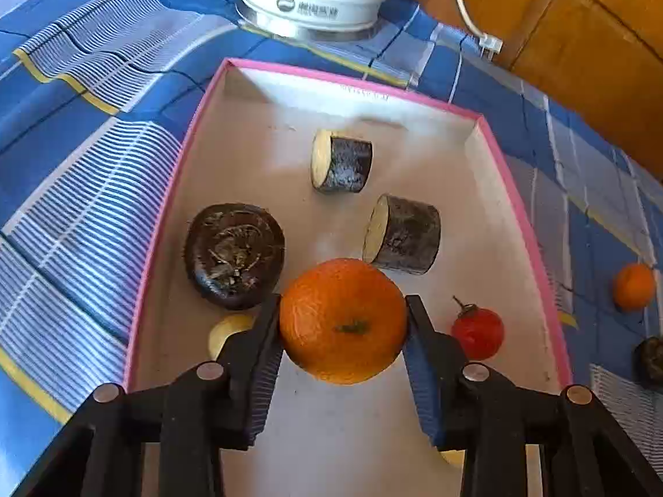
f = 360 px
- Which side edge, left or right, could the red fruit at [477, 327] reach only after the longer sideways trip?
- Left
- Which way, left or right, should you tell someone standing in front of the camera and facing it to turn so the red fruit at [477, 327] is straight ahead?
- Left
